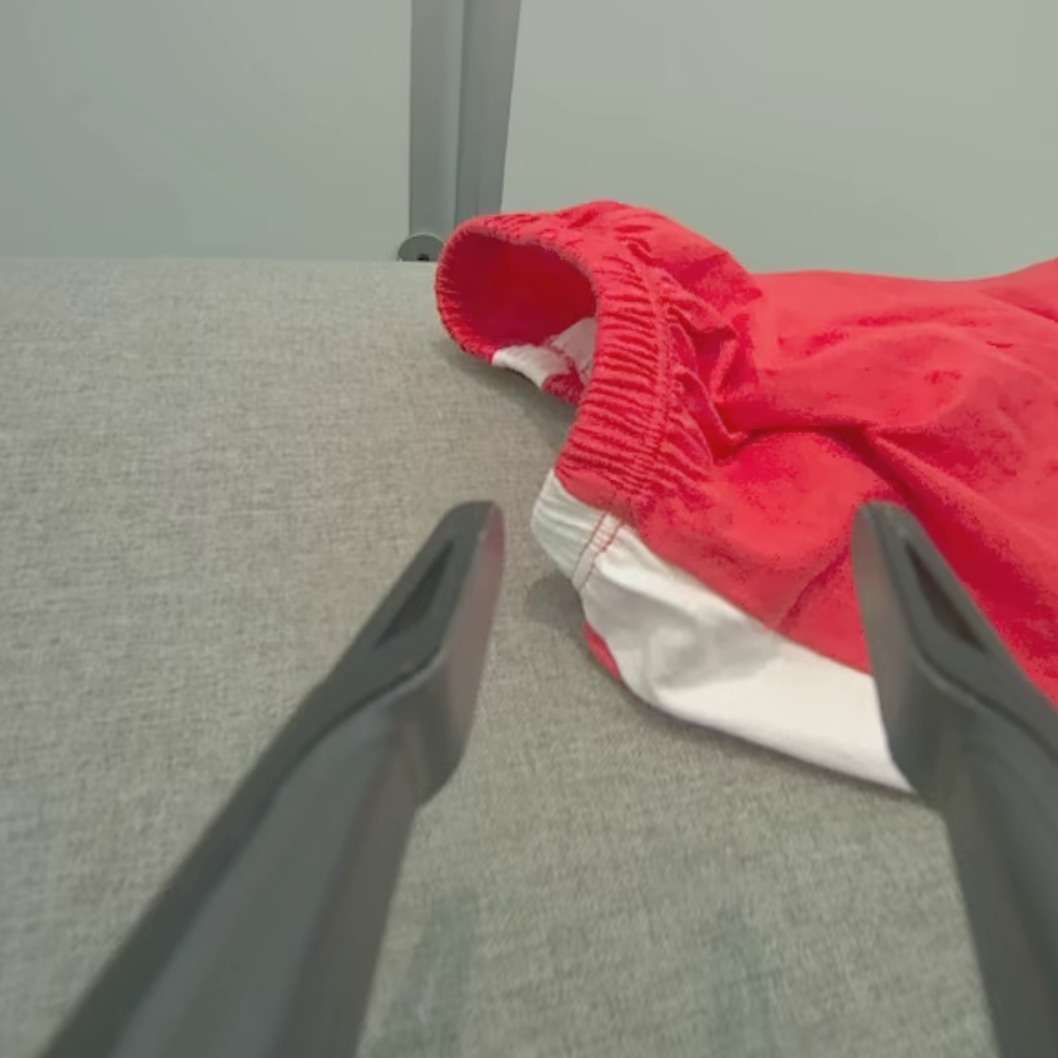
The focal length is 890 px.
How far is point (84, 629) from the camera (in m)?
0.172
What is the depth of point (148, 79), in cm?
53.3
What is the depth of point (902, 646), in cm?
8.6
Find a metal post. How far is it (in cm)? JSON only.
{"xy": [464, 37], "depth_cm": 58.8}
